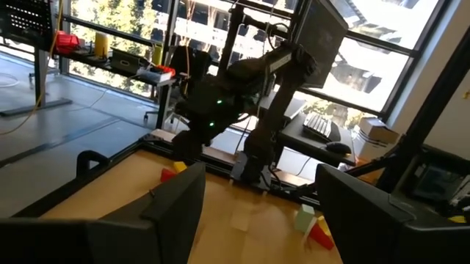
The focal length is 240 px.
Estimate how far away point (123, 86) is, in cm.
370.6
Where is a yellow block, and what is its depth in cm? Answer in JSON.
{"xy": [177, 165], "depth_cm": 71.3}
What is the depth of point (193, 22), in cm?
329.4
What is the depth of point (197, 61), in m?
2.850
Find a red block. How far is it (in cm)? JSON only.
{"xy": [317, 234], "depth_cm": 61.1}
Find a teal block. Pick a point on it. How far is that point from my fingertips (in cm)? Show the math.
Where the fingertips would meet: at (259, 175), depth ~ 11.0 cm
Teal block: at (305, 215), depth ~ 60.8 cm
Forward = object depth - fingertip depth = 60.8 - 11.0 = 49.8 cm
Right of the fingertips ~ 16.6 cm
Down from the fingertips ~ 18.9 cm
Straight-line distance = sqrt(forward**2 + right**2 + down**2) = sqrt(49.8**2 + 16.6**2 + 18.9**2) = 55.8 cm
